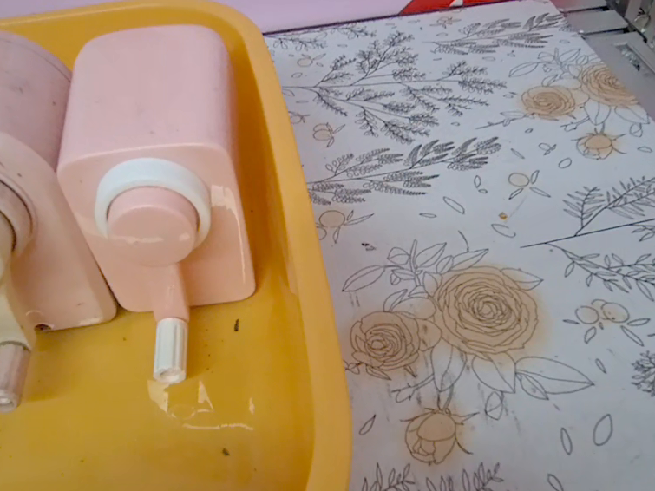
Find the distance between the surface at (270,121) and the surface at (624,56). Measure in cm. Best guess: 28.4 centimetres.
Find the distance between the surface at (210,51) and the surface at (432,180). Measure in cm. Best guess: 12.5 centimetres.
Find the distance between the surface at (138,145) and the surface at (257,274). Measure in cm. Best guess: 7.4 centimetres.
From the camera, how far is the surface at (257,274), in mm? It's about 227 millimetres away.
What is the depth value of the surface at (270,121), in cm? 19.0 centimetres or so.
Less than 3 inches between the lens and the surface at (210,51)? No
